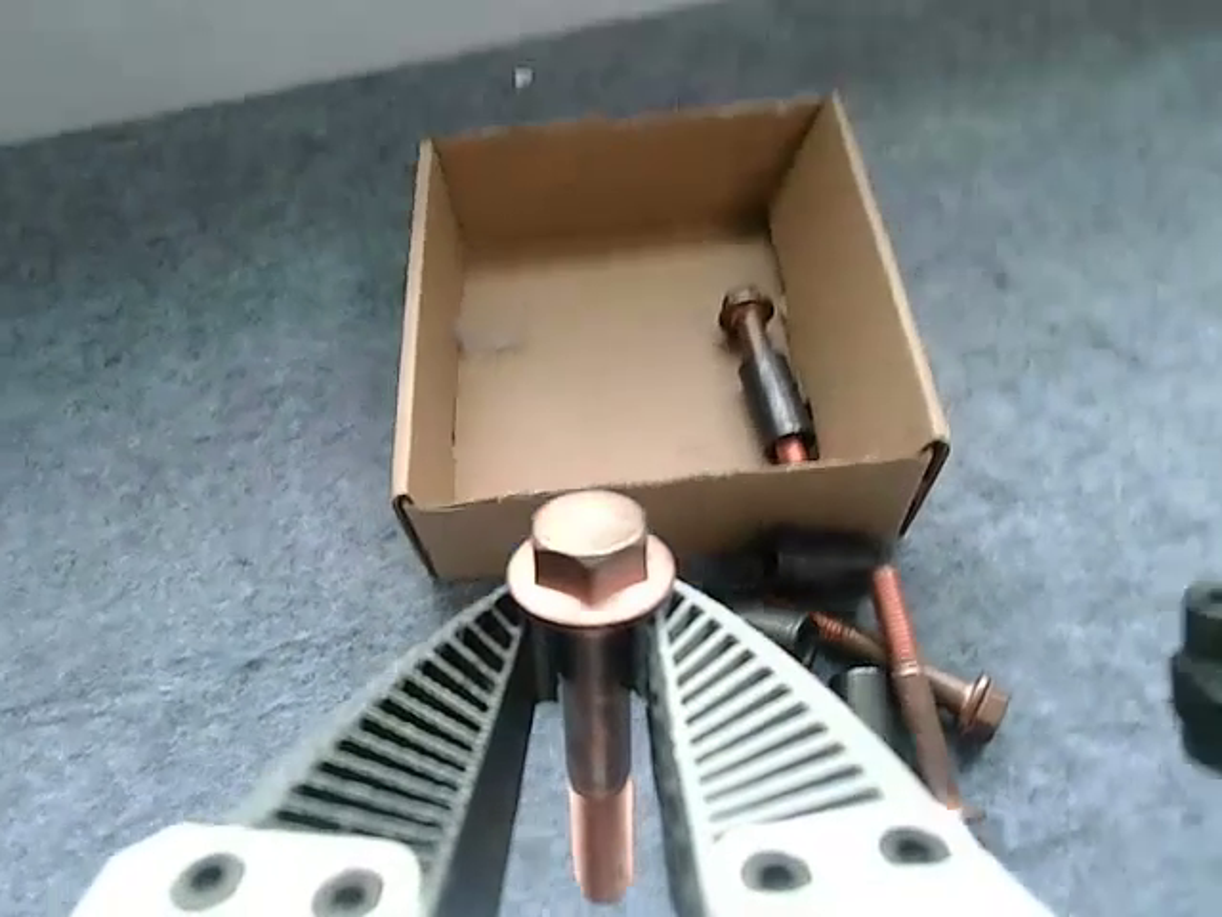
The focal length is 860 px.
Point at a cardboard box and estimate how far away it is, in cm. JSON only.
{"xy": [579, 249], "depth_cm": 34.9}
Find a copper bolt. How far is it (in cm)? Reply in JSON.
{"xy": [978, 705], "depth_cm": 23.3}
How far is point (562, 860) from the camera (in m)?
0.23
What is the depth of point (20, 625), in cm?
27.7
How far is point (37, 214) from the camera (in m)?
0.39
